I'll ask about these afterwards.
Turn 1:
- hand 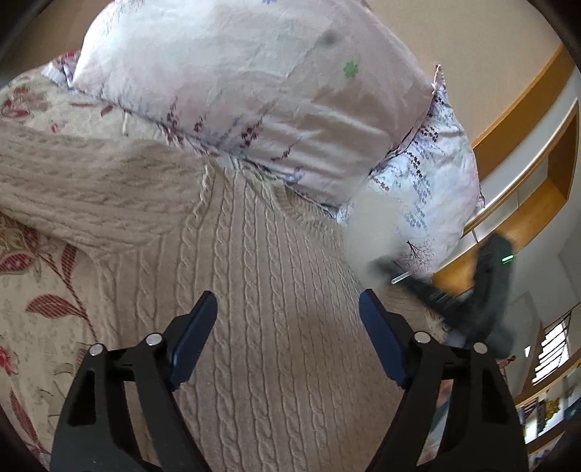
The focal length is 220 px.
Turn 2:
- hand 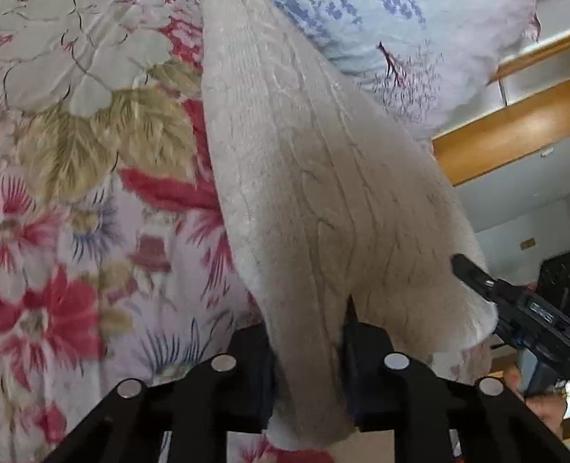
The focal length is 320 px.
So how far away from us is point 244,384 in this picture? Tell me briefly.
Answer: Close to 7.4 cm.
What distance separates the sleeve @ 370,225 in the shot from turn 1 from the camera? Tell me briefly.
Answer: 39.4 cm.
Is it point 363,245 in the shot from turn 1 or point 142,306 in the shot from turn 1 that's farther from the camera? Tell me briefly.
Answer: Point 363,245 in the shot from turn 1.
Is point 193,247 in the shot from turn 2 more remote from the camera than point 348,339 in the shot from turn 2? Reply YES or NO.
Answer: YES.
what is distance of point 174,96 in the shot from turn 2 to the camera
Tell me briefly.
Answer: 13.2 cm or so.
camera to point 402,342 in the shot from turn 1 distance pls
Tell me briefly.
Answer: Point 402,342 in the shot from turn 1 sits about 6.9 cm away.
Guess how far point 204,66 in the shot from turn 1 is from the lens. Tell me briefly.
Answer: Point 204,66 in the shot from turn 1 sits about 17.2 cm away.
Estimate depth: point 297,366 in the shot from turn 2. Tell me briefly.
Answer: About 9.2 cm from the camera.
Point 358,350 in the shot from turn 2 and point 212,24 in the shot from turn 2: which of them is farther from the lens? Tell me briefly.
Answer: Point 212,24 in the shot from turn 2 is farther.
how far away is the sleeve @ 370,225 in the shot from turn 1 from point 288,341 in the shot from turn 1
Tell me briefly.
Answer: I'd say 29.0 cm.
